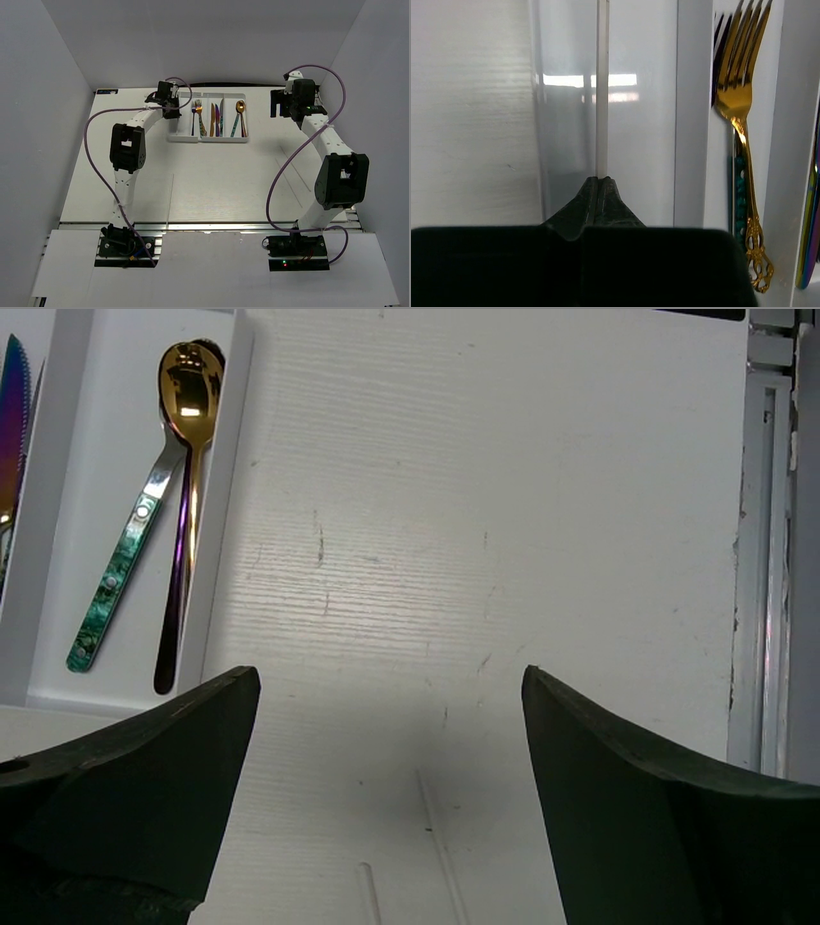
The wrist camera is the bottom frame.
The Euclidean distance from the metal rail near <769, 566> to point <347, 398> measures 315 mm.
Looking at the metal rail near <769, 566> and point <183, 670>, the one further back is the metal rail near <769, 566>.
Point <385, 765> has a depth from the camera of 313 mm.
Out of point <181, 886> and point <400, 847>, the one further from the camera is point <400, 847>.
